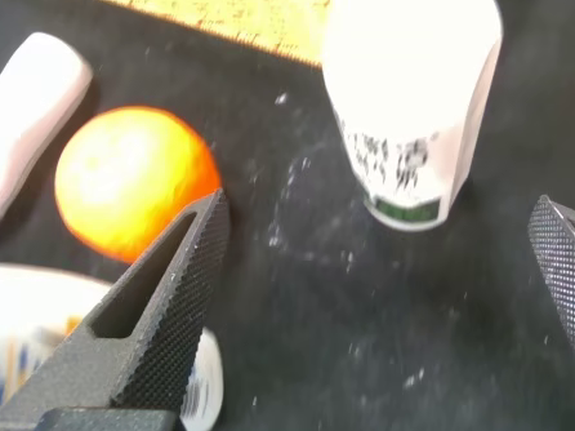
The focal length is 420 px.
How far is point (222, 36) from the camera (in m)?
0.288
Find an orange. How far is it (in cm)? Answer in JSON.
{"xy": [137, 167], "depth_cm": 18.1}
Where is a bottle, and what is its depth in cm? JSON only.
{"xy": [411, 43], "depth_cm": 11.6}
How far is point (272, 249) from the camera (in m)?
0.229
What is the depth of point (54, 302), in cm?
12.5
